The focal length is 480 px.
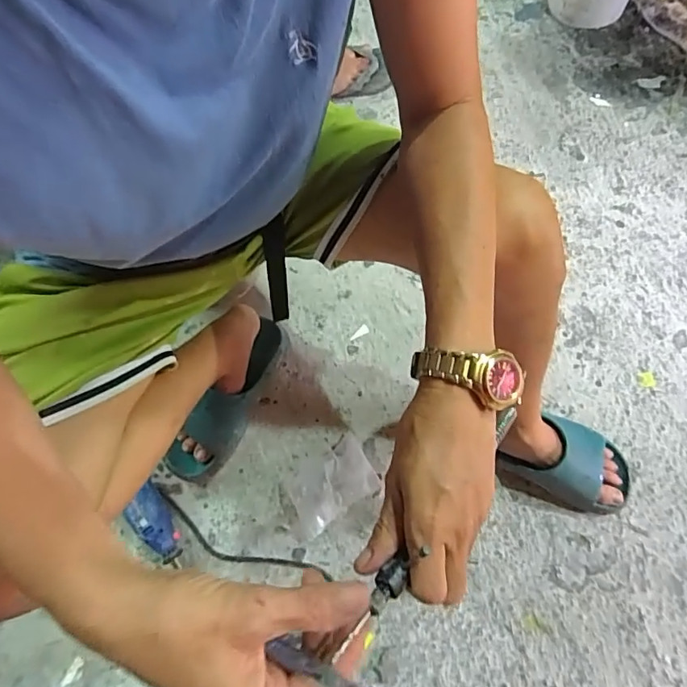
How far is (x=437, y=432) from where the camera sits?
0.300 m

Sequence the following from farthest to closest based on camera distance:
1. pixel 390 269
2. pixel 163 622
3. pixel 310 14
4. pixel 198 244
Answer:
pixel 390 269 → pixel 198 244 → pixel 310 14 → pixel 163 622

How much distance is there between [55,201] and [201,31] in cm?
11.9

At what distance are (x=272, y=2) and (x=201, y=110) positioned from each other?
7.3 cm

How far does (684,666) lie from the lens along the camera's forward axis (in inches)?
25.73

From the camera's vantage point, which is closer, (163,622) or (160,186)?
(163,622)

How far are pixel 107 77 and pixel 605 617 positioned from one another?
83.2cm

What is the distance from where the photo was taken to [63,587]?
0.836 ft

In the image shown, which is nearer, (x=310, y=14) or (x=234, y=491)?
(x=310, y=14)

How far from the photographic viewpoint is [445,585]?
0.950 ft

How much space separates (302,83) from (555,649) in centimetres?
76.6

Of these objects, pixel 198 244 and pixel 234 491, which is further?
pixel 234 491

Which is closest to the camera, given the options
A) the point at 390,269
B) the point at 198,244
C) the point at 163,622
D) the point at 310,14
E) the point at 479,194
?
the point at 163,622

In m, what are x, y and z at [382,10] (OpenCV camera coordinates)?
(0.027, -0.224, 0.309)

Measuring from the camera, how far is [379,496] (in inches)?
29.49

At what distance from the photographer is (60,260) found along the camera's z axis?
498 mm

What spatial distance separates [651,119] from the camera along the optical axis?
3.021 ft

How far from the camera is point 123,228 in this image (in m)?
0.324

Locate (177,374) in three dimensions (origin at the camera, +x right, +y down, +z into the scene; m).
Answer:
(-0.186, 0.033, 0.576)

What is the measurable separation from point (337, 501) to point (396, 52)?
59.2cm

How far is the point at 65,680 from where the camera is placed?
0.698 metres

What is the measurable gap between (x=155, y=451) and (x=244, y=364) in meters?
0.235

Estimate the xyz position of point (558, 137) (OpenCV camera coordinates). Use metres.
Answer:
(0.439, -0.421, 0.924)
